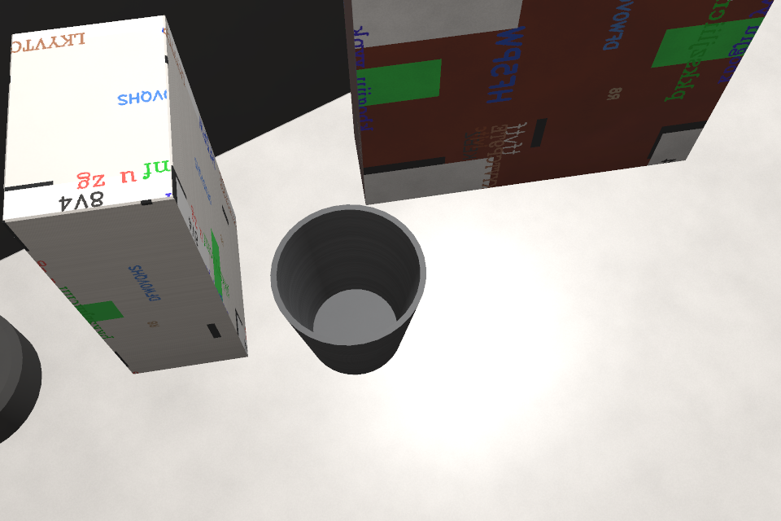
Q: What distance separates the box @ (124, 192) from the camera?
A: 12.6 inches
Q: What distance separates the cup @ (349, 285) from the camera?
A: 19.2 inches
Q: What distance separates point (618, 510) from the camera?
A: 17.2 inches
